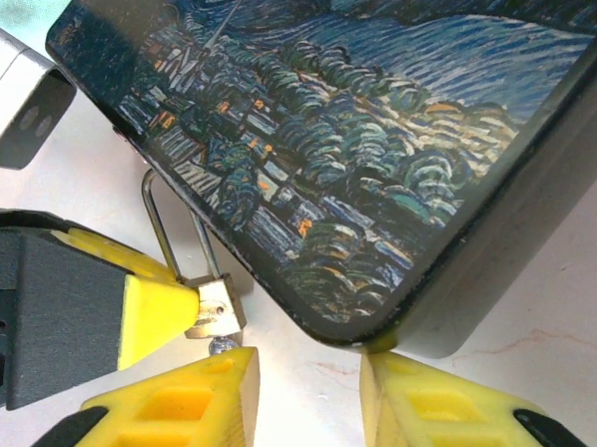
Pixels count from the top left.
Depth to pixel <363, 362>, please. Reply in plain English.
Pixel <363, 362> lies at roughly 8.9cm from the camera.
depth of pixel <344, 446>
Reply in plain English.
Measured from the camera, pixel <344, 446> is 14.6cm away.
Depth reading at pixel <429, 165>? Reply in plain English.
From where the picture was taken, pixel <429, 165> is about 7.4cm away.
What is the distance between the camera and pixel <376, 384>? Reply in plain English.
Pixel <376, 384> lies at roughly 7.5cm from the camera.
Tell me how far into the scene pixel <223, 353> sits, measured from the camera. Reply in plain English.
Pixel <223, 353> lies at roughly 8.6cm from the camera.
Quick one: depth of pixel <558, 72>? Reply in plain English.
The distance from the camera to pixel <558, 72> is 6.7cm.
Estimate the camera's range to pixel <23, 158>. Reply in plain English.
The depth of pixel <23, 158> is 16.5cm.
